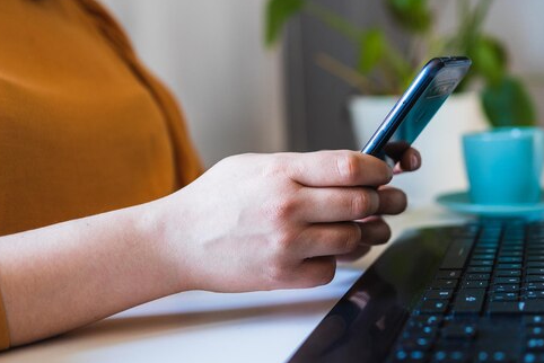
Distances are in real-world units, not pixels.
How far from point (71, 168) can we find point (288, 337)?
338 mm

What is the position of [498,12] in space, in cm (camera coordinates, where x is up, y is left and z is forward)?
(38, -51, 184)

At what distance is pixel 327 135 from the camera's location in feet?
5.79

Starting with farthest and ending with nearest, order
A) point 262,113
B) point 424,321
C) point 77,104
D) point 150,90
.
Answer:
point 262,113, point 150,90, point 77,104, point 424,321

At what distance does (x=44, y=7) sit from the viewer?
3.11ft

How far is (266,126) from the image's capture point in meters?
1.67

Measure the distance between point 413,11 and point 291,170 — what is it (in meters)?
1.07

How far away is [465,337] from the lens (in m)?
0.44

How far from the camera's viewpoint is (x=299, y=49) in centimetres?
177

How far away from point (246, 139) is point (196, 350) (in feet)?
3.49

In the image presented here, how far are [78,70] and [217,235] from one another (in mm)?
426

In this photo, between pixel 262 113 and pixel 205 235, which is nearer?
pixel 205 235

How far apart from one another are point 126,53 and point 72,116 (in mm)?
258

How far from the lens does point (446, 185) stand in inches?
46.7

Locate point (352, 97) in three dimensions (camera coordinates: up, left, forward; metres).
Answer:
(0.17, -0.17, 1.68)

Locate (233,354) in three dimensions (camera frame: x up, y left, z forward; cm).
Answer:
(-11, 2, 49)

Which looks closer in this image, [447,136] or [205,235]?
[205,235]

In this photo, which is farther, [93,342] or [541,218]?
[541,218]

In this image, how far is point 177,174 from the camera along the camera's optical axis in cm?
103

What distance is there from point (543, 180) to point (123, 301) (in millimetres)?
875

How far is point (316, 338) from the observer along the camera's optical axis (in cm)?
48

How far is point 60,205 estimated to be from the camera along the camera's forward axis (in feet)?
2.44

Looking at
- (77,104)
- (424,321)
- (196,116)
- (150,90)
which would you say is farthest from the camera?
(196,116)
